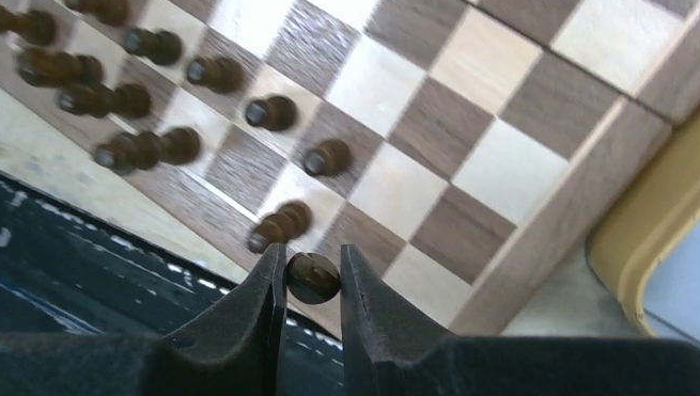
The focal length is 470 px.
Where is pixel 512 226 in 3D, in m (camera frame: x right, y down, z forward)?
(0.062, 0.011, 0.183)

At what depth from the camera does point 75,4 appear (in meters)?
0.182

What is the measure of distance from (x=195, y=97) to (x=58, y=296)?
0.161 metres

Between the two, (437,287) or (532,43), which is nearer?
(532,43)

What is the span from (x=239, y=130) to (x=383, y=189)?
68 mm

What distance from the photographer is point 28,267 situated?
0.269 m

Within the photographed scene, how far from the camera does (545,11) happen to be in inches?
6.65

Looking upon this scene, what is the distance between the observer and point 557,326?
0.687 ft

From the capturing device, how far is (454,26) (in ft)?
0.578

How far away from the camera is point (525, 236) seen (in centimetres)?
18.2

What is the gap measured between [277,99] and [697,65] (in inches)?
5.80

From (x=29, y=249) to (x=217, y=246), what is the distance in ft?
0.466

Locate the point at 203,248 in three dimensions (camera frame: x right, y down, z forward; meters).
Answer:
(-0.078, 0.027, 0.243)

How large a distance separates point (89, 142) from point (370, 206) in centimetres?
14.3

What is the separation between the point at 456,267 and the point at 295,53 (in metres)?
0.109

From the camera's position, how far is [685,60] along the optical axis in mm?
162

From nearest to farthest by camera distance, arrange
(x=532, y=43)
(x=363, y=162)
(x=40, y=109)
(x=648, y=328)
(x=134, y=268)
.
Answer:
(x=648, y=328), (x=532, y=43), (x=363, y=162), (x=40, y=109), (x=134, y=268)

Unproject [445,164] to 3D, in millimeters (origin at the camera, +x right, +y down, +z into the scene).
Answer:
(37, -13, 185)

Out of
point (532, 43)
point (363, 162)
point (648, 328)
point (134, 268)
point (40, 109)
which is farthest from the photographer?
point (134, 268)

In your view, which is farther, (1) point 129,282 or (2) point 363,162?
(1) point 129,282

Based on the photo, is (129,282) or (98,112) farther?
(129,282)

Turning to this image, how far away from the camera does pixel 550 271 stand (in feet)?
0.599

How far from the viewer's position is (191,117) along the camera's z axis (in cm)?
20.6
